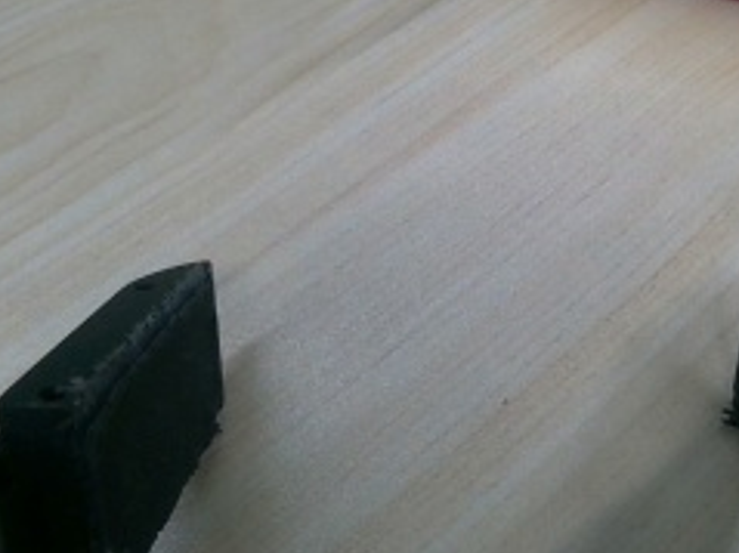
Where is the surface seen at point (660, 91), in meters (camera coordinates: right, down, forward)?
(0.059, -0.037, 0.130)

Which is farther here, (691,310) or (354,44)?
(354,44)

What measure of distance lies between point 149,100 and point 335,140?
0.039m

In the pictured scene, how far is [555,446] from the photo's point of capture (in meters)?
0.101

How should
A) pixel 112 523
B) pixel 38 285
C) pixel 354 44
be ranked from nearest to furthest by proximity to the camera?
pixel 112 523 → pixel 38 285 → pixel 354 44

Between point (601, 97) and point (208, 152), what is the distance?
0.255ft

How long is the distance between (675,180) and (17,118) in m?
0.128

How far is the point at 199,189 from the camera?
12.6cm

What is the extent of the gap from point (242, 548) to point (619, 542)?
5.4 centimetres

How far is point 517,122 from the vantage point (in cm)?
12.8

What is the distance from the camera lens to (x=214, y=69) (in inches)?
5.48

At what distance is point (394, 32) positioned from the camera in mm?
141

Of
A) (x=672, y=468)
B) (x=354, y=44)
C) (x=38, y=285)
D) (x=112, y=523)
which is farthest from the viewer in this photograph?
(x=354, y=44)

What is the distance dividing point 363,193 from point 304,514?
5.6 cm

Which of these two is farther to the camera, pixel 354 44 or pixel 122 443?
pixel 354 44

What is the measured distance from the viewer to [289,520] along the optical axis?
99 millimetres

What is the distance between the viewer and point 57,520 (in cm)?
6.4

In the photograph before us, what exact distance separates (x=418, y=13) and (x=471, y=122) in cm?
3.1

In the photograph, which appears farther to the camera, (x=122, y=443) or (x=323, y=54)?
(x=323, y=54)

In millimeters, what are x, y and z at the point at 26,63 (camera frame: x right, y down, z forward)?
(-71, -44, 143)

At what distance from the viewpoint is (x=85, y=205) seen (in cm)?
12.6

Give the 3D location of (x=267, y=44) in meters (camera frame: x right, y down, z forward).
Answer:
(-0.021, -0.049, 0.141)

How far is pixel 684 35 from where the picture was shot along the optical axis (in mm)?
136
